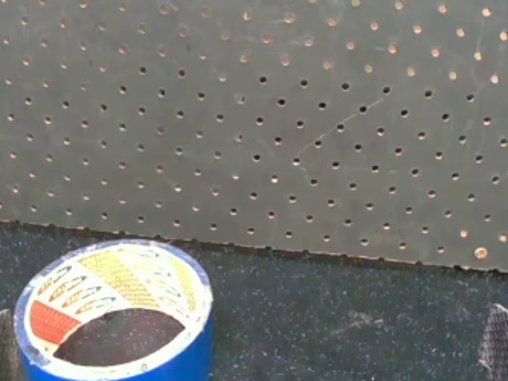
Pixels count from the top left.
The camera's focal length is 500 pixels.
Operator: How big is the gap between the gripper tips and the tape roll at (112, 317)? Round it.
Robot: 0.22 m.
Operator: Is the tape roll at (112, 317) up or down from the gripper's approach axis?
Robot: Down.
